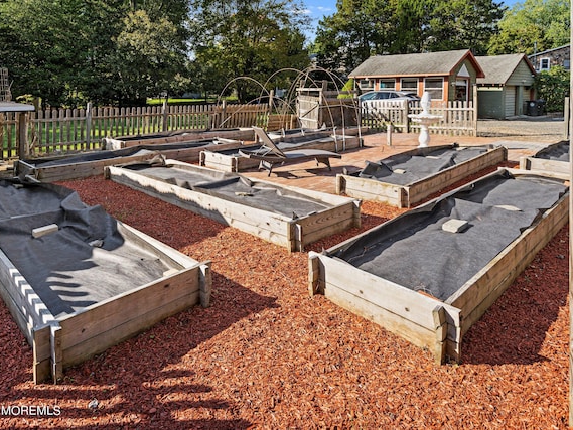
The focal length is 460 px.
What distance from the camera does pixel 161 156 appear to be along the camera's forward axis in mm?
9254

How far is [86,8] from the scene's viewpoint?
2523cm

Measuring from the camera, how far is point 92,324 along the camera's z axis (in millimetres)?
3130

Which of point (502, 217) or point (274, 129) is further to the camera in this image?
point (274, 129)

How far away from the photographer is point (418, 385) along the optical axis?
2913 millimetres

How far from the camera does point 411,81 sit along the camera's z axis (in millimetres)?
28670

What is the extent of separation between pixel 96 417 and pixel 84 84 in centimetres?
2541

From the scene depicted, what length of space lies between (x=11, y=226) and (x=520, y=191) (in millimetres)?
6592

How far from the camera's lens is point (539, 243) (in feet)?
16.6

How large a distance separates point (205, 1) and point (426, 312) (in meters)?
32.1

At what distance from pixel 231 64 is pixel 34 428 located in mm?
30042

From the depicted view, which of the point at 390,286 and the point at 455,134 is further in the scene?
the point at 455,134

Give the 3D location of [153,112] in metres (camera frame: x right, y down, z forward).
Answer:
(-3.96, -3.06, 13.66)

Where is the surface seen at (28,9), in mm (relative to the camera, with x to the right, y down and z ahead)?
(-12587, -10029, 22356)

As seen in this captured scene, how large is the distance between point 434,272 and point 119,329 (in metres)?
2.60

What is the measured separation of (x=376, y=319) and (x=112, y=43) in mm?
26505

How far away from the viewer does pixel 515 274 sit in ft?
14.3

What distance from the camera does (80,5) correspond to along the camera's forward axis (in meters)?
25.6

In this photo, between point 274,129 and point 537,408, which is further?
point 274,129

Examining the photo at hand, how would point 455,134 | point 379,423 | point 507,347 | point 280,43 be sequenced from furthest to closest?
point 280,43 > point 455,134 > point 507,347 > point 379,423

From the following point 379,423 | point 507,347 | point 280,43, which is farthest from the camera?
point 280,43

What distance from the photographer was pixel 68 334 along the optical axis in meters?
2.98

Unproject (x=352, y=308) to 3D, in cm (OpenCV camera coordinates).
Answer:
(55, 77, 381)
